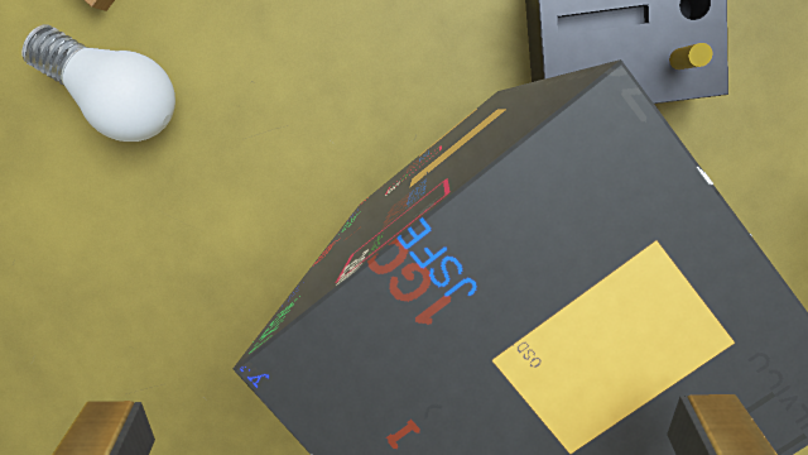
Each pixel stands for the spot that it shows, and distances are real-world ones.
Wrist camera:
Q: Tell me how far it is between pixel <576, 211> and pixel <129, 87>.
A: 27cm
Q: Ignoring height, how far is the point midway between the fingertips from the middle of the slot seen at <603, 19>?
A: 13cm
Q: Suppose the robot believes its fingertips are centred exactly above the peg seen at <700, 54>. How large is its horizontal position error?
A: 15cm
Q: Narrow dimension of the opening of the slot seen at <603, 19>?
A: 1cm
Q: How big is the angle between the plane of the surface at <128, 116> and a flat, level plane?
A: 36 deg
